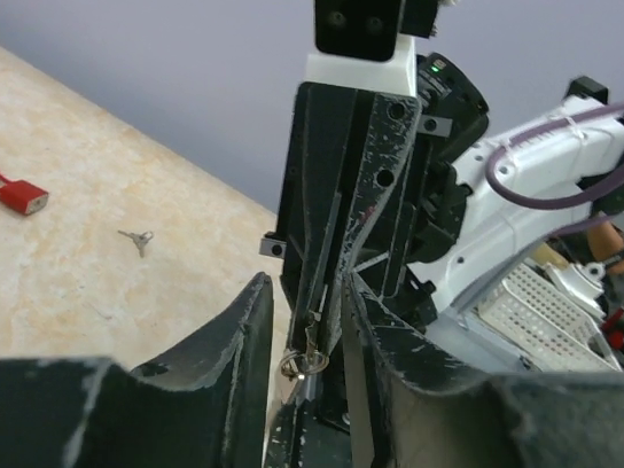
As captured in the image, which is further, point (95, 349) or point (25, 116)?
point (25, 116)

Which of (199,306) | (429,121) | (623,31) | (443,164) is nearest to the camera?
(429,121)

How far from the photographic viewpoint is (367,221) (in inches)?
7.40

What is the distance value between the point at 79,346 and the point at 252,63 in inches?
18.80

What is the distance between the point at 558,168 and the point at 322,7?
0.938 feet

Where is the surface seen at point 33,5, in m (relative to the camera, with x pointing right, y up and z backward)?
(-0.424, 0.349, -0.662)

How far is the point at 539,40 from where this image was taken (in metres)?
0.637

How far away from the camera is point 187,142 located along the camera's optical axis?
740 mm

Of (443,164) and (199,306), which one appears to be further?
(199,306)

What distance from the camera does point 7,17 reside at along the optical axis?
0.673 meters

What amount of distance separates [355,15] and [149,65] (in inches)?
22.76

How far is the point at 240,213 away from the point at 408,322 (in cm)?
33.2

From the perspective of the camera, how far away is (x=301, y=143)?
22.3cm

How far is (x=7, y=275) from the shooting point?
380mm

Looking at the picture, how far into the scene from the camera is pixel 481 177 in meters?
0.370

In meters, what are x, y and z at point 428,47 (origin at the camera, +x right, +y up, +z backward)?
(0.171, 0.273, -0.651)

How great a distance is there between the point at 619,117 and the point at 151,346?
1.542 ft

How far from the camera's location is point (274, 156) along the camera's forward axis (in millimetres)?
741

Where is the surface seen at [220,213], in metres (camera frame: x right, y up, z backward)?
(-0.133, 0.029, -0.652)

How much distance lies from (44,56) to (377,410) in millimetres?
825

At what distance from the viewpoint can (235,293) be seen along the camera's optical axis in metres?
0.539

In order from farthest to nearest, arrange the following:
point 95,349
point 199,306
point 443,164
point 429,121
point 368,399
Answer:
1. point 199,306
2. point 95,349
3. point 443,164
4. point 429,121
5. point 368,399

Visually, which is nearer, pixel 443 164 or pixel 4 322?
pixel 443 164
